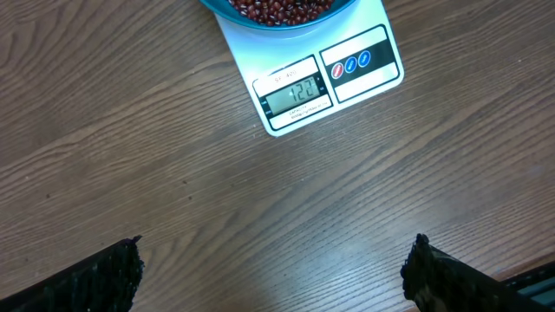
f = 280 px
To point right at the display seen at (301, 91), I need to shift 0.024 meters to the right and 0.005 meters up.
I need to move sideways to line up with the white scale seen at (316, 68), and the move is 0.039 meters to the right.
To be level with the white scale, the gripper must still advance 0.222 meters.
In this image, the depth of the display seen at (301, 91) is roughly 0.288 meters.
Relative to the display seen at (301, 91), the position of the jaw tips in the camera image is lower.
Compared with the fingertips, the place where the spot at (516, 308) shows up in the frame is lower.
